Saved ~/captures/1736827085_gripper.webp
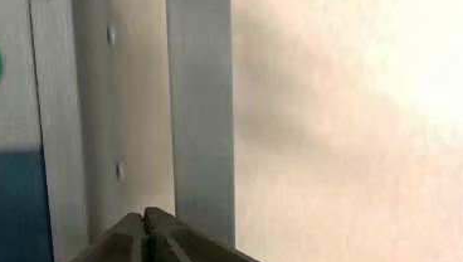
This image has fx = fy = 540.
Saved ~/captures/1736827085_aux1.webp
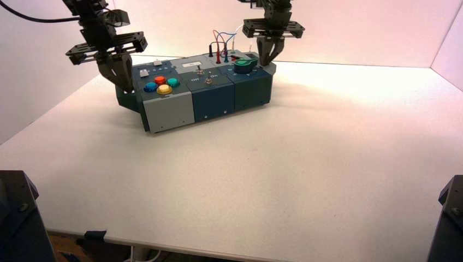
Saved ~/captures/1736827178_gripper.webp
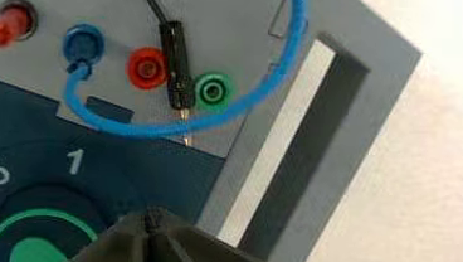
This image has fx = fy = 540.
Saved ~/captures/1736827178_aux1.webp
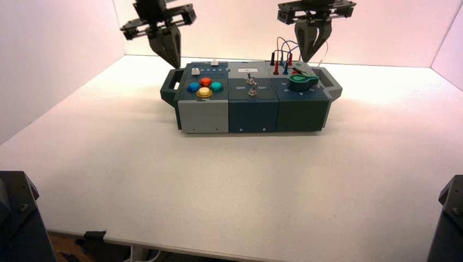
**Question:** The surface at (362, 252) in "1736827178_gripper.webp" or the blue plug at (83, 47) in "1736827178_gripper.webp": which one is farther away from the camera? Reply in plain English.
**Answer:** Of the surface at (362, 252) in "1736827178_gripper.webp" and the blue plug at (83, 47) in "1736827178_gripper.webp", the more remote from the camera is the surface at (362, 252) in "1736827178_gripper.webp".

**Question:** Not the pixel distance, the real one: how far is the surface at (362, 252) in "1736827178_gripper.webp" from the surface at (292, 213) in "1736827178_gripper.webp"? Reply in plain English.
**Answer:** The distance of the surface at (362, 252) in "1736827178_gripper.webp" from the surface at (292, 213) in "1736827178_gripper.webp" is about 5.6 inches.

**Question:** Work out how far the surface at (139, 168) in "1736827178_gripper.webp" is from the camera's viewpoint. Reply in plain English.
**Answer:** The camera depth at the surface at (139, 168) in "1736827178_gripper.webp" is 7.4 inches.

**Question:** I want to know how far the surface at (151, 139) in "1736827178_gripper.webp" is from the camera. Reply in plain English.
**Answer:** The estimated depth of the surface at (151, 139) in "1736827178_gripper.webp" from the camera is 7.2 inches.

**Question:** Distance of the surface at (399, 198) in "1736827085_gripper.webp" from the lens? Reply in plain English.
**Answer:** The picture puts the surface at (399, 198) in "1736827085_gripper.webp" at a depth of 9.3 inches.

